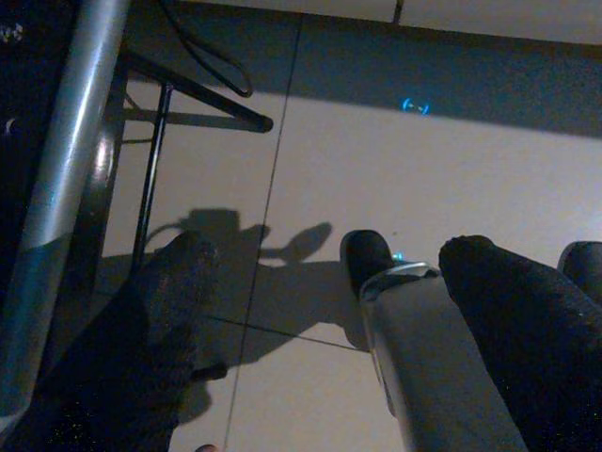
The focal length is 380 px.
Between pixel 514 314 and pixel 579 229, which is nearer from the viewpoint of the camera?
pixel 514 314

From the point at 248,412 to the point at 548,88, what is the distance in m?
0.691

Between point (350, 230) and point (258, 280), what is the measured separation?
172 mm

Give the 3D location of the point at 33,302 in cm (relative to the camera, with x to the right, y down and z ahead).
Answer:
(-12.9, 3.6, 18.3)

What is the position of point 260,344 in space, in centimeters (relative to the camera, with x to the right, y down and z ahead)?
(-7.0, 19.3, 63.4)

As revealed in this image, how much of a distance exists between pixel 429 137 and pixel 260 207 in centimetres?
28.9

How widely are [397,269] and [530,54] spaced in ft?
1.616

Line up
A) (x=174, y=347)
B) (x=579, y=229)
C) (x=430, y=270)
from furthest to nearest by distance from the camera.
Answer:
(x=579, y=229)
(x=430, y=270)
(x=174, y=347)

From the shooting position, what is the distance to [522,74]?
565mm

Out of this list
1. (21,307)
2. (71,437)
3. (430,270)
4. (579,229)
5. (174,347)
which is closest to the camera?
(71,437)

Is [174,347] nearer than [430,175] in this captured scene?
Yes

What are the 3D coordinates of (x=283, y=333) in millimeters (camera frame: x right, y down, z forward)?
(-30, 174, 628)

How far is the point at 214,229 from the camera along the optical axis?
2.114ft

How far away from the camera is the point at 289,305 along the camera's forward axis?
0.626m

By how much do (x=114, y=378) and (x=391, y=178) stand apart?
0.572m

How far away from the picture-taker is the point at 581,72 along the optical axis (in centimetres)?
55.2

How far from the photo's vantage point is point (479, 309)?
8.6 cm

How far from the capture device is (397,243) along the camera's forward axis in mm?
596

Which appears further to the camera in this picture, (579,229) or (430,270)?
(579,229)

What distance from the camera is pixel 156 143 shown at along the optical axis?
476mm

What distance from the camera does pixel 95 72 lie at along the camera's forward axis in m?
0.201

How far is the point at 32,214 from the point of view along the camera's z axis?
0.186 metres

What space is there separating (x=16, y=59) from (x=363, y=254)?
18.19 inches
